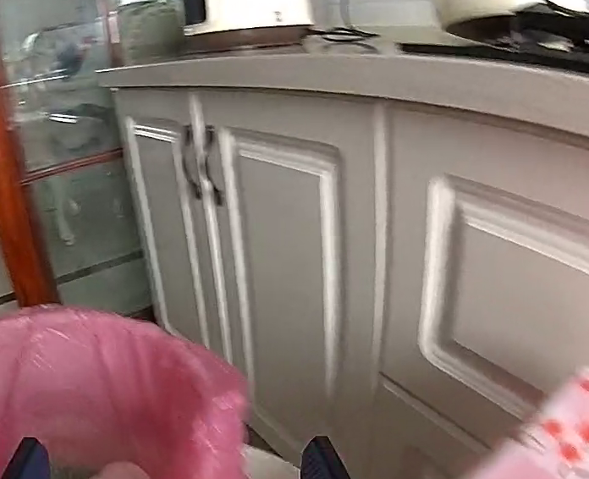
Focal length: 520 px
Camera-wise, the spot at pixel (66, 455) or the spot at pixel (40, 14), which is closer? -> the spot at pixel (66, 455)
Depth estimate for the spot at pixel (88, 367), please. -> 30.7 cm
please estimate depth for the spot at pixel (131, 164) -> 108.9 cm
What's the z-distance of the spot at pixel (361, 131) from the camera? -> 53.2 cm
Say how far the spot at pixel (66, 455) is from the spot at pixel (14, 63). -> 106.0 cm
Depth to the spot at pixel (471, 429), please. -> 50.8 cm
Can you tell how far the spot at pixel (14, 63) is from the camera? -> 106.4 cm
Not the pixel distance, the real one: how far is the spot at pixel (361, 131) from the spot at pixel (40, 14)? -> 95.1 cm
